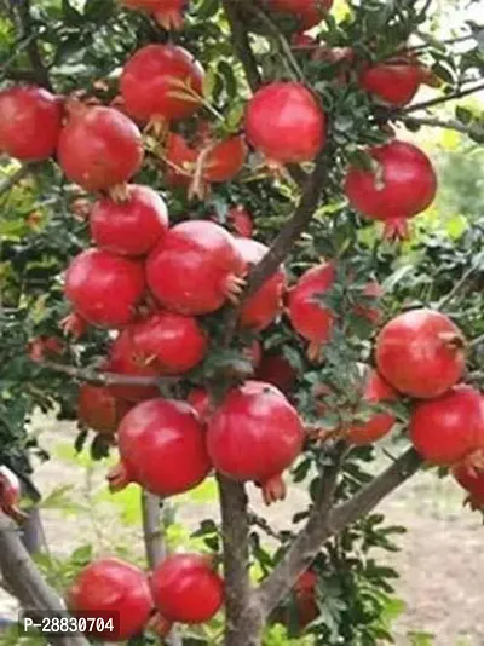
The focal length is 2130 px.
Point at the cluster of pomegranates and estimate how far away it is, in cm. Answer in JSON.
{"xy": [148, 594], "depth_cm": 204.4}
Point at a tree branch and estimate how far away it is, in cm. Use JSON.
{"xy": [333, 528], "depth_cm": 193.8}
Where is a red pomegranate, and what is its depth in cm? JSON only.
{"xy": [255, 437], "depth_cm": 178.6}
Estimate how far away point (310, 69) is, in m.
1.698
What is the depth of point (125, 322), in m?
1.796
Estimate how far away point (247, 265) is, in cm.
179.4
